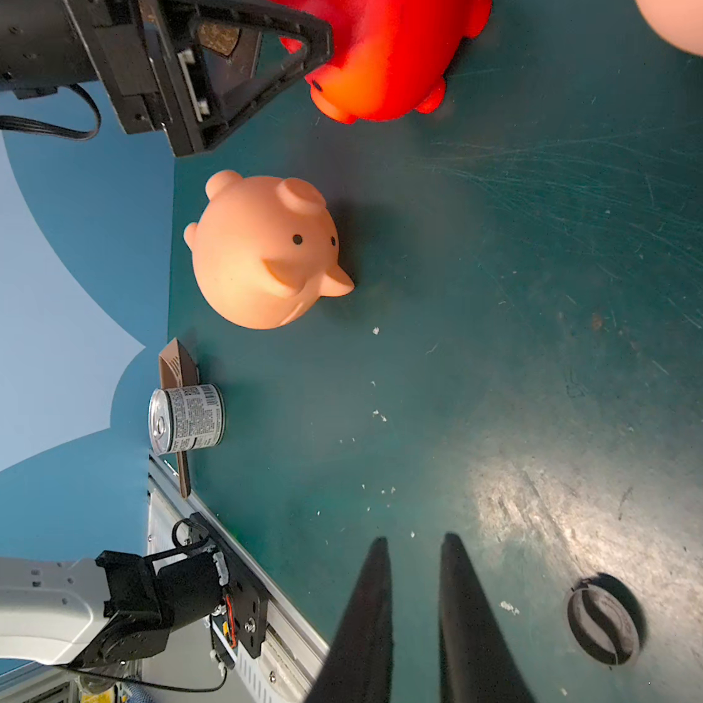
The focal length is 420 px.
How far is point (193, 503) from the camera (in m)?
0.585
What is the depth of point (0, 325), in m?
0.572
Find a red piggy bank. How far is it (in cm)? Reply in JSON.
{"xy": [399, 19], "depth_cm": 22.7}
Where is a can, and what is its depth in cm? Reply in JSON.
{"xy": [185, 408], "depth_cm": 49.8}
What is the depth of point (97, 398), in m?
0.665
